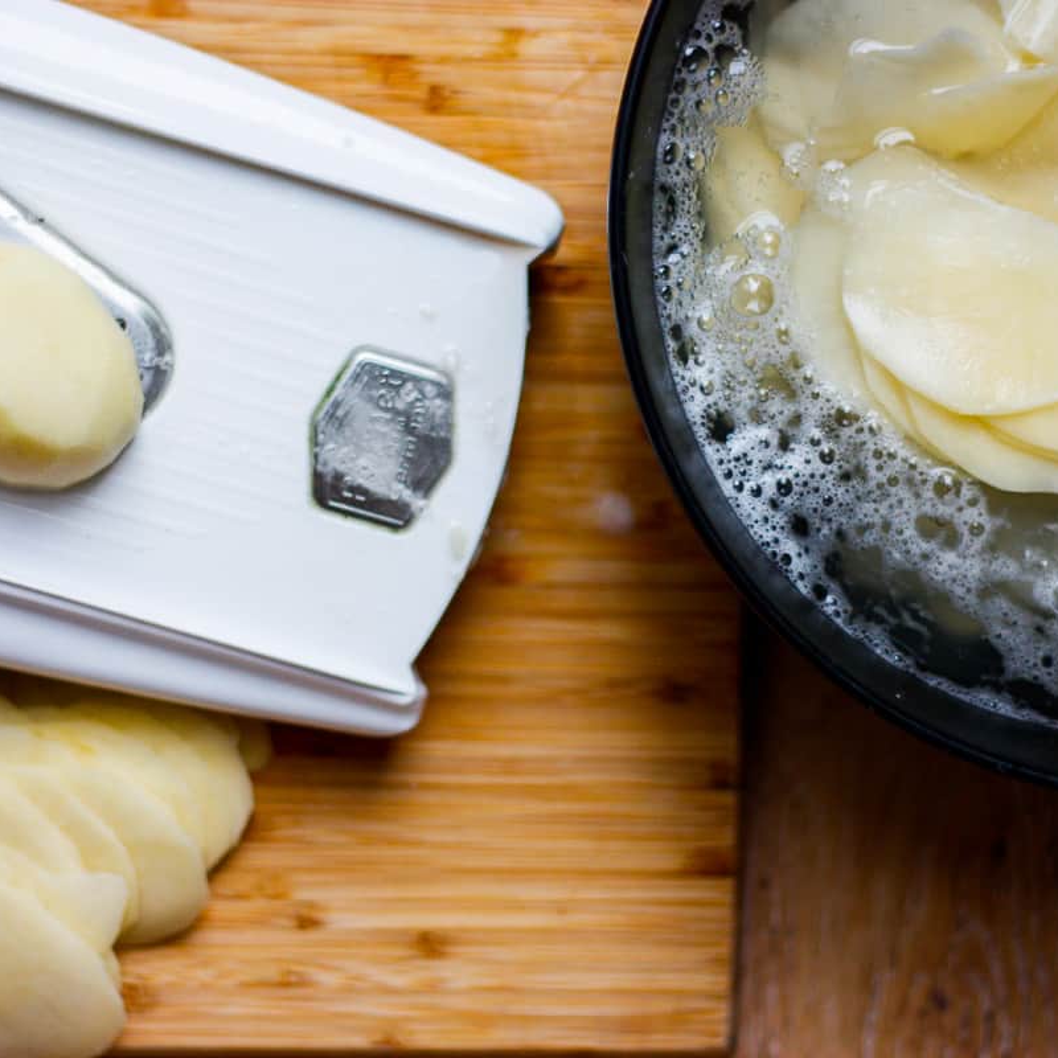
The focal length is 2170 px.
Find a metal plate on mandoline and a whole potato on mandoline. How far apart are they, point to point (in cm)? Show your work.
Metal plate on mandoline: pixel (382, 438), depth ~ 49.0 cm
Whole potato on mandoline: pixel (1, 366), depth ~ 46.0 cm
Offset across the image ~ 8.0 cm
Depth offset = 49.0 - 46.0 = 3.0 cm
Distance = sqrt(offset across the image**2 + depth offset**2) = sqrt(8.0**2 + 3.0**2) = 8.5 cm
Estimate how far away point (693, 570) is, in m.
0.530
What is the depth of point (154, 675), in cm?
48.8
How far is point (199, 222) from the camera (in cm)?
48.3
